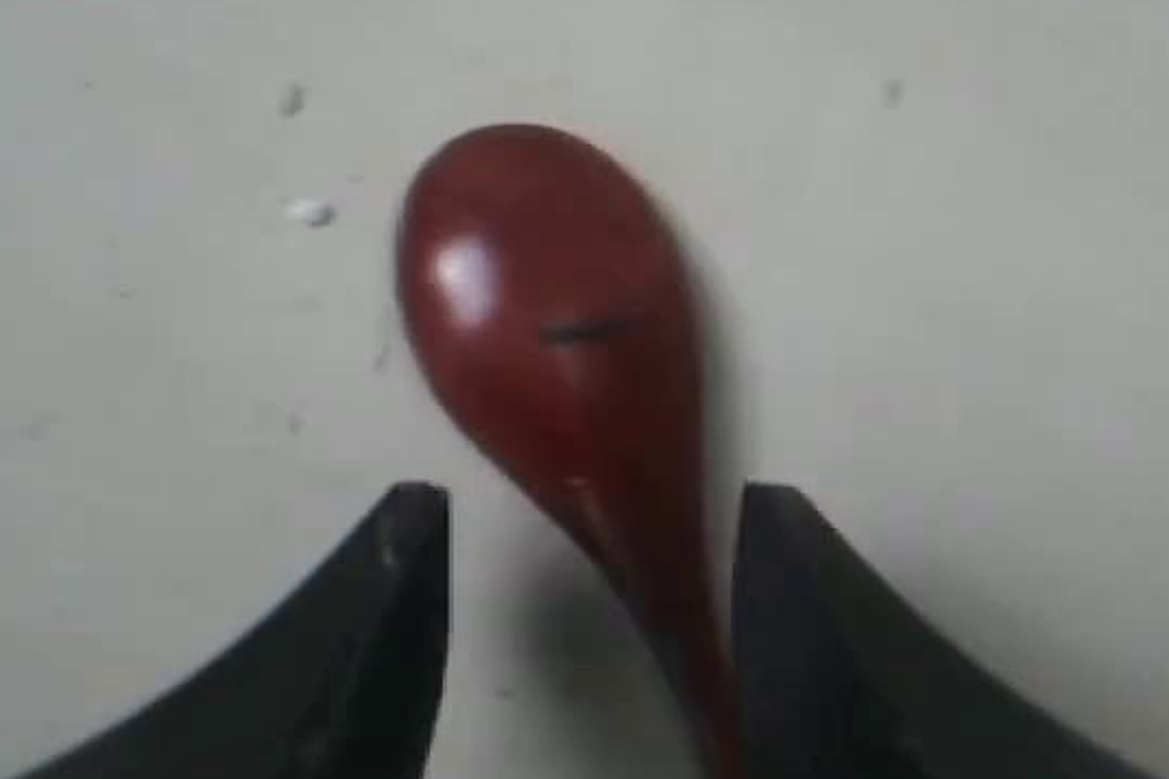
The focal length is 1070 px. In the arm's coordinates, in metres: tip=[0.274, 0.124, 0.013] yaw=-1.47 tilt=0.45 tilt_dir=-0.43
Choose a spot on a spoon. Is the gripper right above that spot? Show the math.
Spoon: at (548, 306)
Spot straight below the gripper: (560, 521)
Gap right in the image ≈ -0.003 m
Gap up in the image ≈ 0.028 m
Image right, in the arm's axes = (cos(yaw), sin(yaw)) = (cos(-1.47), sin(-1.47)) = (0.101, -0.995)
Image up, in the arm's axes = (-sin(yaw), cos(yaw)) = (0.995, 0.101)
Move = gap right · image right + gap up · image up = -0.003 · (0.101, -0.995) + 0.028 · (0.995, 0.101) = (0.028, 0.006) m
Goal = tip + move = (0.274, 0.124) + (0.028, 0.006) = (0.302, 0.130) m
Length of the move = √(0.028² + 0.006²) = 0.029 m
Lined up (within 0.02 m)? 0.029 ≥ 0.02, so no
